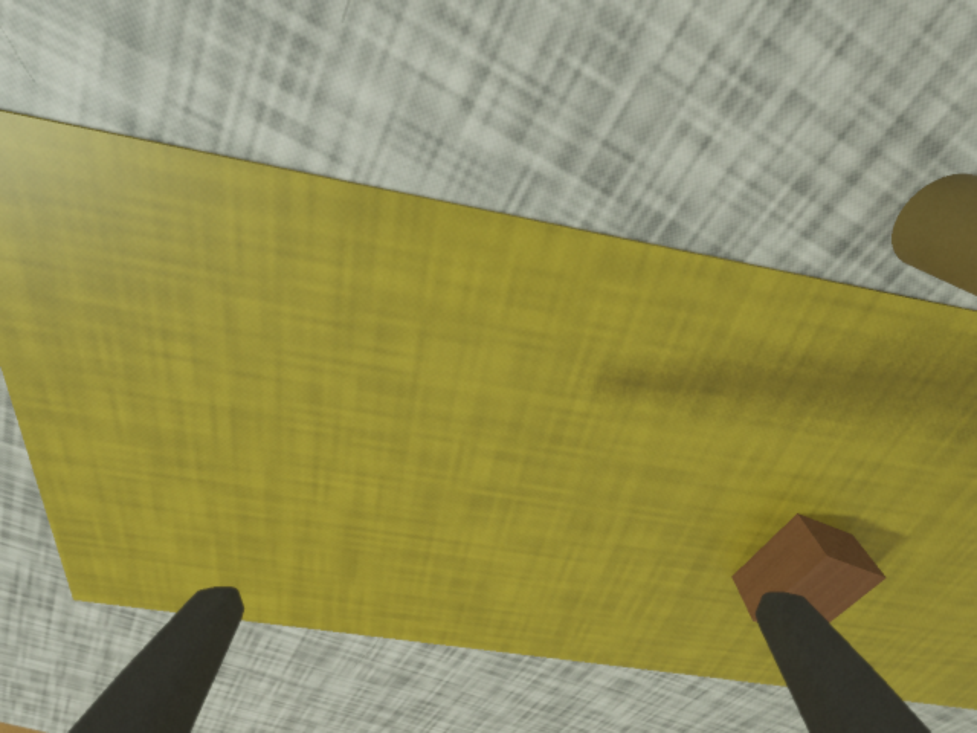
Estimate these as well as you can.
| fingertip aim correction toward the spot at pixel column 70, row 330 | left 14.1 centimeters and up 1.9 centimeters |
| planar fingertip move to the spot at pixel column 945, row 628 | right 21.9 centimeters and down 14.0 centimeters |
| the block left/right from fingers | right 12.0 centimeters |
